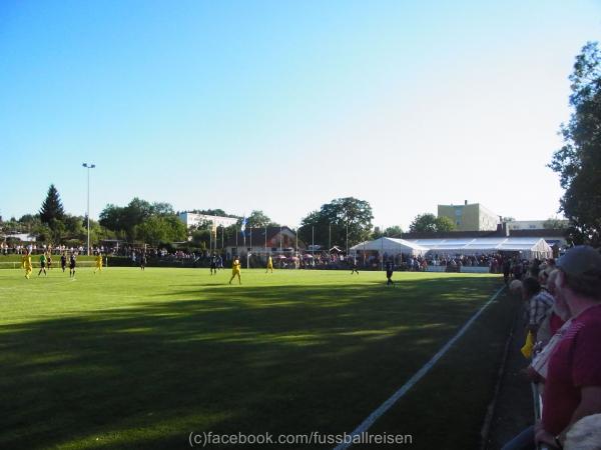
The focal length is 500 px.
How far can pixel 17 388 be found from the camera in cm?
671

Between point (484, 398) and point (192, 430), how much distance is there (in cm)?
393

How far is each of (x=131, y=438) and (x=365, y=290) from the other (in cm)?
2155

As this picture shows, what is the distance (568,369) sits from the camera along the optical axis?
2502 mm

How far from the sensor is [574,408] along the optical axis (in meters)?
2.55

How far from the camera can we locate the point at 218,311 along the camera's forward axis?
15.6 meters

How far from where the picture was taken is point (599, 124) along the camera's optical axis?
102 ft

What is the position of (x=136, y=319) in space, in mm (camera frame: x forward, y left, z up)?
(13438, 4399, -2542)

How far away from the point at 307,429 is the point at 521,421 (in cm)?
266

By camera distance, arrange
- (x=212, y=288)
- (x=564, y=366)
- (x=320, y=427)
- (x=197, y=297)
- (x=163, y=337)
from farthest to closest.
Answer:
(x=212, y=288) → (x=197, y=297) → (x=163, y=337) → (x=320, y=427) → (x=564, y=366)

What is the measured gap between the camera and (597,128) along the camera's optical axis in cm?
3122

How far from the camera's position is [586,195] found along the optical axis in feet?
108

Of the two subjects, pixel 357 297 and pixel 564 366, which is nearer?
pixel 564 366

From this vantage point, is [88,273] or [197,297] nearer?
[197,297]

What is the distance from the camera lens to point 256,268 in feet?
222

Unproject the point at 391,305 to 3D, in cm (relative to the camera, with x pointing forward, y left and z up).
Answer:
(1830, -332, -295)

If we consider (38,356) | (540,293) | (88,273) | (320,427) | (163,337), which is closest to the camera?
(320,427)

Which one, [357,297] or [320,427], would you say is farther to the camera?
[357,297]

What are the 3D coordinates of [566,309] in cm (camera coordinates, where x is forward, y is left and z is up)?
(327, -174, -55)

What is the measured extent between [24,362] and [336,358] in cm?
521

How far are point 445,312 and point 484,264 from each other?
159ft

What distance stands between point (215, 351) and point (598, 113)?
3028 centimetres

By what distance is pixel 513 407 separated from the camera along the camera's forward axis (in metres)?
6.58
